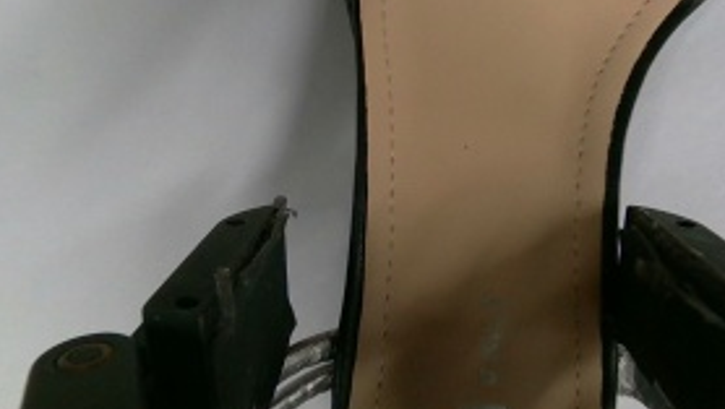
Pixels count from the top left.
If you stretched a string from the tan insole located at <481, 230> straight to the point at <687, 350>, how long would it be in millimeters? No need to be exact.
34 millimetres
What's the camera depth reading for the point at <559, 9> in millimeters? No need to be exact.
86 millimetres
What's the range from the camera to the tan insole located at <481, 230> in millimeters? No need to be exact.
89 millimetres
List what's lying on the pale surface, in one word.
Shoe
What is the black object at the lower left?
It is one of the robot gripper's fingers.
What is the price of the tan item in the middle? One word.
Unknown
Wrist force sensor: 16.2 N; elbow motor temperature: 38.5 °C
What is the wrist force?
16.2 N
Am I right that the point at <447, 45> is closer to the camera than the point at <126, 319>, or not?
Yes
